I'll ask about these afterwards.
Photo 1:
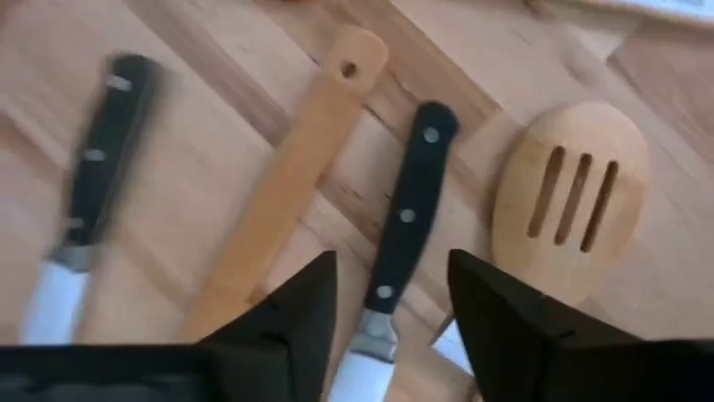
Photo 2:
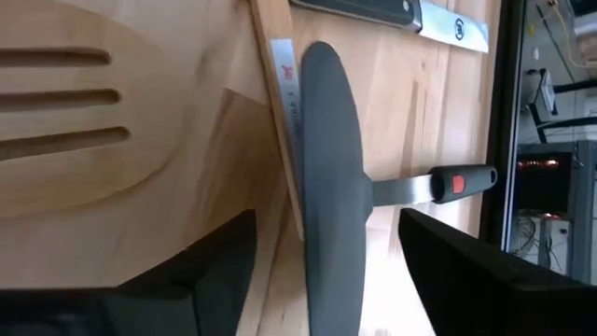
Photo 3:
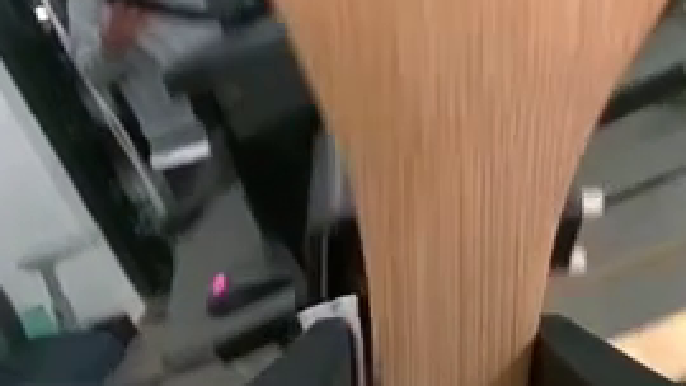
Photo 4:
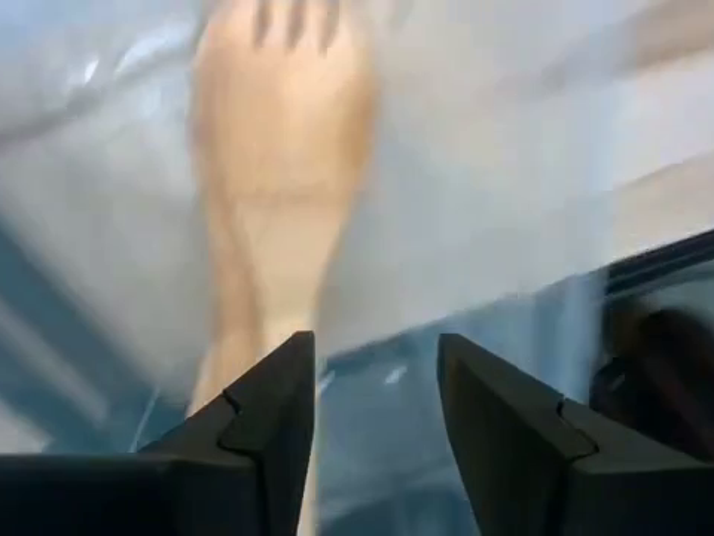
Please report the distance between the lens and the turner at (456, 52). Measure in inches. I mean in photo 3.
The z-distance from the camera to the turner at (456, 52) is 3.5 in.
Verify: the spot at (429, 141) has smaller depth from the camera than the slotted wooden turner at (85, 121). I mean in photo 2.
Nope.
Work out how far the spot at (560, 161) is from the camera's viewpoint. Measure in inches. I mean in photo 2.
The spot at (560, 161) has a depth from the camera of 86.8 in.
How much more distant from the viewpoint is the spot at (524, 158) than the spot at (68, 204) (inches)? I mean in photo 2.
The spot at (524, 158) is more remote from the camera than the spot at (68, 204) by 90.2 in.
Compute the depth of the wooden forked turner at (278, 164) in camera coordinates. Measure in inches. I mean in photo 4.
The wooden forked turner at (278, 164) is at a depth of 8.0 in.
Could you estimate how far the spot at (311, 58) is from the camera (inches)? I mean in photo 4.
The spot at (311, 58) has a depth from the camera of 7.4 in.
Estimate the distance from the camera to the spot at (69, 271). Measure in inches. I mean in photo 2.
The distance from the camera to the spot at (69, 271) is 3.8 in.
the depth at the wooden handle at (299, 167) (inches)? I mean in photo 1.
The range from the camera to the wooden handle at (299, 167) is 6.9 in.
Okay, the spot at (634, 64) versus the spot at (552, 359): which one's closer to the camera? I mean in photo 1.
Out of the spot at (634, 64) and the spot at (552, 359), closest to the camera is the spot at (552, 359).
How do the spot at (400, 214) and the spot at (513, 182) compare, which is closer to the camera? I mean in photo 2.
Of the two, the spot at (400, 214) and the spot at (513, 182), the one nearest the camera is the spot at (400, 214).
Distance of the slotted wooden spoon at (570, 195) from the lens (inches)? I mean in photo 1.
Measured from the camera, the slotted wooden spoon at (570, 195) is 6.3 in away.
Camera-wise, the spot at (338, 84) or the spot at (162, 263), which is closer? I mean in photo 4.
Between the spot at (338, 84) and the spot at (162, 263), the one closer to the camera is the spot at (338, 84).
